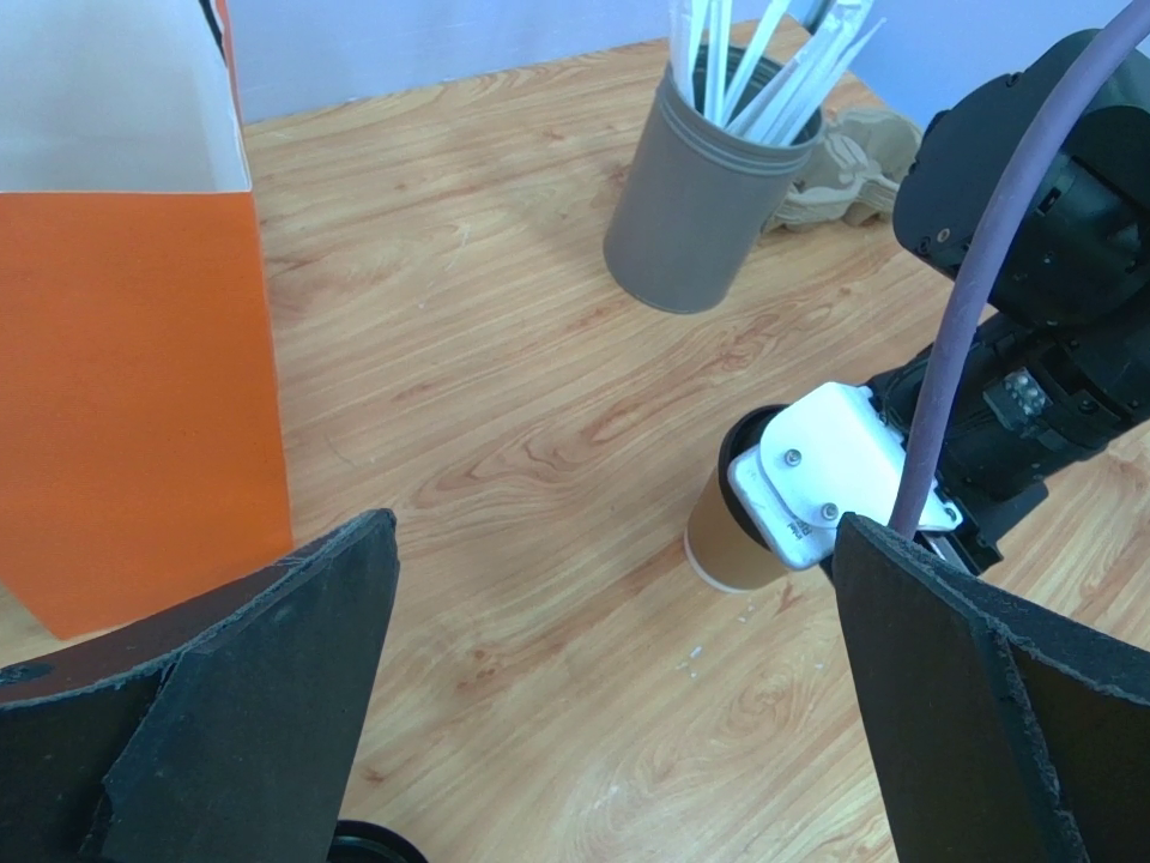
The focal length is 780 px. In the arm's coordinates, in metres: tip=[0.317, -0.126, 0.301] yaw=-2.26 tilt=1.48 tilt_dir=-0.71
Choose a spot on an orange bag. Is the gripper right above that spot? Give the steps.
Orange bag: pixel (58, 378)
Spot straight below the gripper: (473, 799)
Gap right in the image ≈ -0.149 m
Gap up in the image ≈ 0.073 m
Image right, in the arm's axes = (cos(yaw), sin(yaw)) = (cos(-2.26), sin(-2.26)) = (-0.636, -0.772)
Image up, in the arm's axes = (-sin(yaw), cos(yaw)) = (0.772, -0.636)
Move = gap right × image right + gap up × image up = -0.149 × (-0.636, -0.772) + 0.073 × (0.772, -0.636) = (0.151, 0.069) m
Target = tip + move = (0.317, -0.126) + (0.151, 0.069) = (0.468, -0.057) m
Length of the move = √(0.151² + 0.069²) = 0.166 m
Lined up (within 0.02 m)? 0.166 ≥ 0.02, so no
